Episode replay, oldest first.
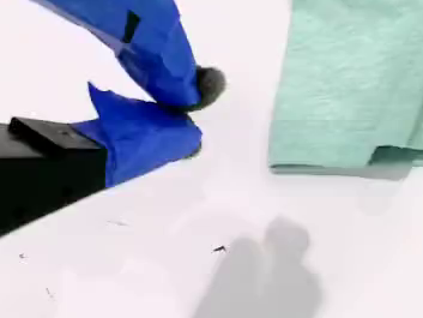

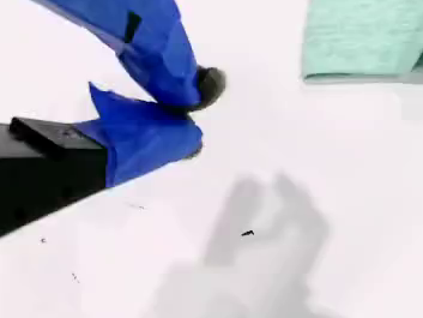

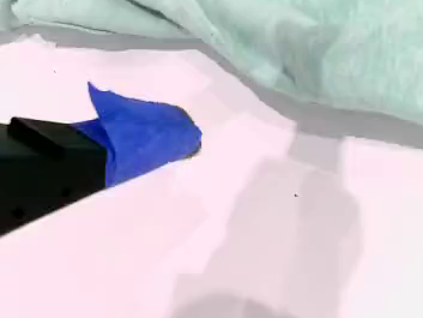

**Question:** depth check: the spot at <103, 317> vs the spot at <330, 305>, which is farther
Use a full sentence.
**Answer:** Of the spot at <103, 317> and the spot at <330, 305>, the more remote from the camera is the spot at <103, 317>.

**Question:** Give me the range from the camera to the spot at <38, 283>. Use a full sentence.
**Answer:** The distance from the camera to the spot at <38, 283> is 8.0 inches.

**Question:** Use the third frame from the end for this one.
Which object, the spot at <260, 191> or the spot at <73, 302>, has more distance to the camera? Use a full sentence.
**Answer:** Measured from the camera, the farther of the spot at <260, 191> and the spot at <73, 302> is the spot at <73, 302>.

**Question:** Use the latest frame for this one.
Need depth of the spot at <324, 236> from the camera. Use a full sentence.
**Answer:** Looking through the camera, the spot at <324, 236> is about 5.5 inches away.

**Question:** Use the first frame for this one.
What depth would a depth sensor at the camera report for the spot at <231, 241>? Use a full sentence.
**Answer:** The spot at <231, 241> has a depth from the camera of 7.1 inches.

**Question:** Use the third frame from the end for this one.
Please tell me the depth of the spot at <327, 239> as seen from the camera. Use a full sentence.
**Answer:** The spot at <327, 239> has a depth from the camera of 6.3 inches.

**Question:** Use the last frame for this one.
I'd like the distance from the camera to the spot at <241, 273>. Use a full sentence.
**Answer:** The picture puts the spot at <241, 273> at a depth of 6.0 inches.

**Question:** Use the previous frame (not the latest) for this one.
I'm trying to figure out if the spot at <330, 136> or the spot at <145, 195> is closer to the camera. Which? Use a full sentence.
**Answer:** Depth-wise, of the spot at <330, 136> and the spot at <145, 195>, the nearer is the spot at <330, 136>.

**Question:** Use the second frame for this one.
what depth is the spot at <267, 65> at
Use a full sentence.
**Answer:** The range from the camera to the spot at <267, 65> is 7.0 inches.

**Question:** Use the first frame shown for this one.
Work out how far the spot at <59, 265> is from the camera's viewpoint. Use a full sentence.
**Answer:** The camera is separated from the spot at <59, 265> by 8.8 inches.

